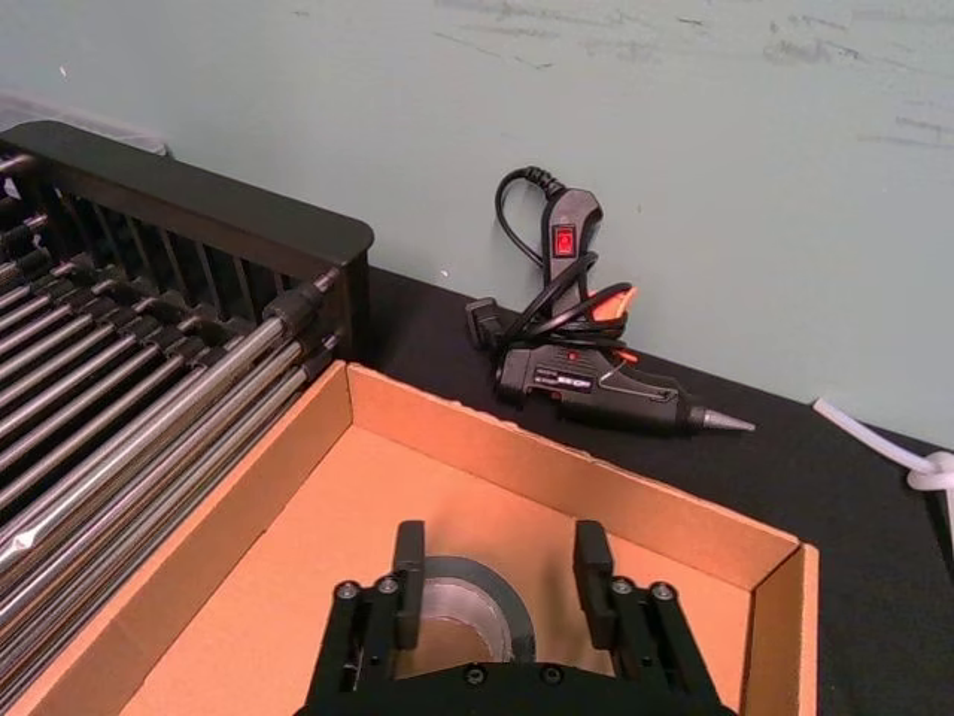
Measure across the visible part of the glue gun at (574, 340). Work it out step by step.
Real size: about 7.8 cm
Opposite edges: (498, 394), (630, 302)
Size in the image = sqrt((630 - 498)^2 + (394 - 302)^2) = 161 px
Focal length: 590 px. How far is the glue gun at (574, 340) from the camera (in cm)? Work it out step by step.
Depth = focal length * real size / size in the image = 590 * 7.8 / 161 = 28.6 cm
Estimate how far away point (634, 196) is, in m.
0.277
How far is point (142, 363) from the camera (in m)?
0.288
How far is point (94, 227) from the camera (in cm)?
31.5
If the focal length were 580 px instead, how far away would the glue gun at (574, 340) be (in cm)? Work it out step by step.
Depth = focal length * real size / size in the image = 580 * 7.8 / 161 = 28.1 cm
